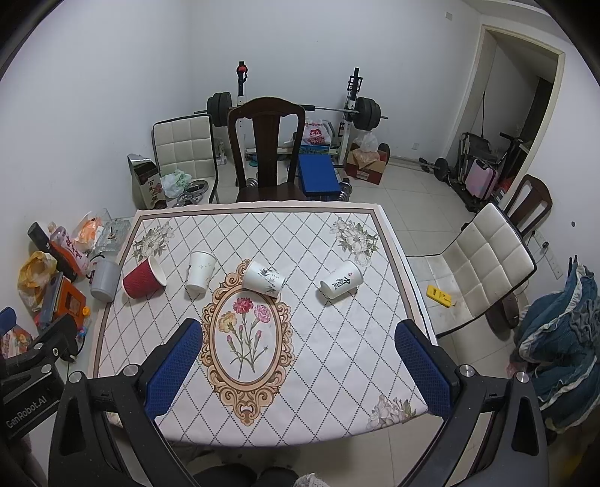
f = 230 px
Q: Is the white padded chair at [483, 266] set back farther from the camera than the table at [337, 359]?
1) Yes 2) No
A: 1)
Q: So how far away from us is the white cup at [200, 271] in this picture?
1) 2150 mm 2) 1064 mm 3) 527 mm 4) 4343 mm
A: 3)
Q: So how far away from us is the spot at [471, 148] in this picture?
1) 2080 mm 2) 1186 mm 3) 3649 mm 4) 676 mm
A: 1)
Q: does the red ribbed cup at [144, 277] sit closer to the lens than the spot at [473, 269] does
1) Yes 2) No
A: 1)
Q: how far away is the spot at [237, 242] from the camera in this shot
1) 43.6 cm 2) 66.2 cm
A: 2)
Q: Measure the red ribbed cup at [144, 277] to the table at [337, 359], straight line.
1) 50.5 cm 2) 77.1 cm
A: 1)
